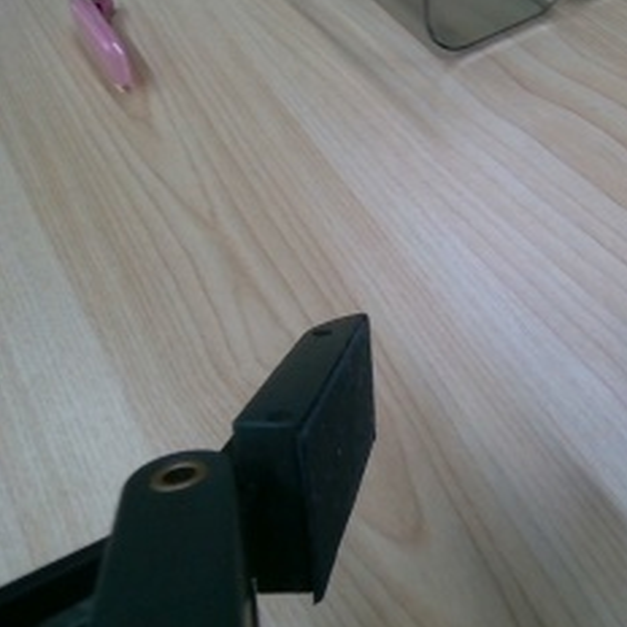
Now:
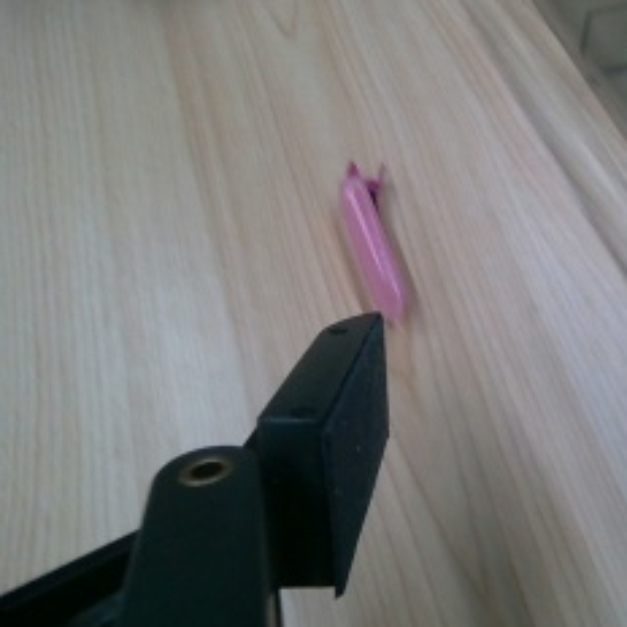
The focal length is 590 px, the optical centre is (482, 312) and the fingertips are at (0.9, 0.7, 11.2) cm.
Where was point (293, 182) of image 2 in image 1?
[34, 18]
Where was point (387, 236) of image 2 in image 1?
[121, 38]
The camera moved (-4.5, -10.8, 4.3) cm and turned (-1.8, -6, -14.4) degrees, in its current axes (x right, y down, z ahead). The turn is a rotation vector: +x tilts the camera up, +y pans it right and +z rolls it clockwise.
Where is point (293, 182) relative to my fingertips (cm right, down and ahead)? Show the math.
Match in image 1: (34, 18)
Lens distortion: small
Without the rotation = (34, 18) rotated by (1.8, 6, 14.4) degrees = (200, -77)
Parallax in y = -77 − 182 = -259 px
Pixels from centre = -77 − 312 = -389 px
Depth = (focal length × move down − pixels from centre × move ahead) / parallax = (590 × (-10.8) − (-389) × 4.3) / (-259) = (-6372 − (-1672.7)) / (-259) = -4699.3 / (-259) = 18.1 cm
Right of the camera = (x − centre x) × depth / focal length = (293 − 482) × 18.1 / 590 = -5.8 cm
Down from the camera = (y − centre y) × depth / focal length = (182 − 312) × 18.1 / 590 = -4.0 cm
From the fingertips = (right, down, depth) − fingertips = (-5.8, -4.0, 18.1) − (0.9, 0.7, 11.2) = (-6.7, -4.7, 6.9) cm
Between the fingers? no
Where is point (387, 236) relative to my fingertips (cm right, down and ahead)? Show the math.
Match in image 1: (121, 38)
Lens distortion: small
Without the rotation = (121, 38) rotated by (1.8, 6, 14.4) degrees = (272, -42)
Parallax in y = -42 − 236 = -278 px
Pixels from centre = -42 − 312 = -354 px
Depth = (focal length × move down − pixels from centre × move ahead) / parallax = (590 × (-10.8) − (-354) × 4.3) / (-278) = (-6372 − (-1522.2)) / (-278) = -4849.8 / (-278) = 17.4 cm
Right of the camera = (x − centre x) × depth / focal length = (387 − 482) × 17.4 / 590 = -2.8 cm
Down from the camera = (y − centre y) × depth / focal length = (236 − 312) × 17.4 / 590 = -2.2 cm
From the fingertips = (right, down, depth) − fingertips = (-2.8, -2.2, 17.4) − (0.9, 0.7, 11.2) = (-3.7, -2.9, 6.2) cm
Between the fingers? no
